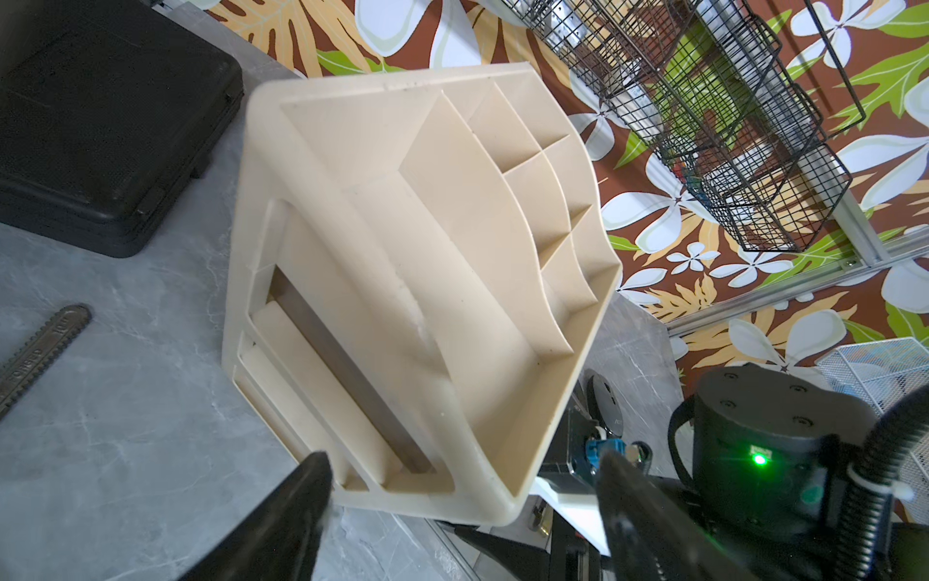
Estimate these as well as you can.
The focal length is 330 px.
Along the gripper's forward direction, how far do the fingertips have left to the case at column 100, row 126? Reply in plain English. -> For the fingertips to be even with the case at column 100, row 126, the arm must advance 22.4 cm.
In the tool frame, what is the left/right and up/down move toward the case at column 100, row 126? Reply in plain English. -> The sideways and vertical offset from the gripper's axis to the case at column 100, row 126 is 28.9 cm to the left and 7.8 cm up.
